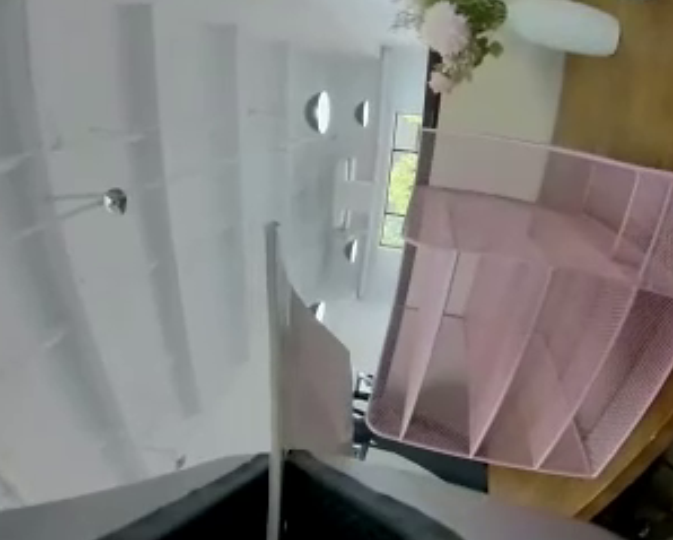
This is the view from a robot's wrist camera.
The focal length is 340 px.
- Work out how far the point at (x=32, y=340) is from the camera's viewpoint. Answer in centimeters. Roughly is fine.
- About 194 centimeters
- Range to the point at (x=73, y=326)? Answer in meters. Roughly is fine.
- About 2.31 meters
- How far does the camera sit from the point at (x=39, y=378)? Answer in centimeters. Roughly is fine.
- About 200 centimeters
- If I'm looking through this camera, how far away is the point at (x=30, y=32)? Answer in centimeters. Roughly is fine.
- About 148 centimeters
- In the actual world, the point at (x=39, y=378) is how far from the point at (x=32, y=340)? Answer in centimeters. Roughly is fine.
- About 34 centimeters
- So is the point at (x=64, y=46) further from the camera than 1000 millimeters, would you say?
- Yes
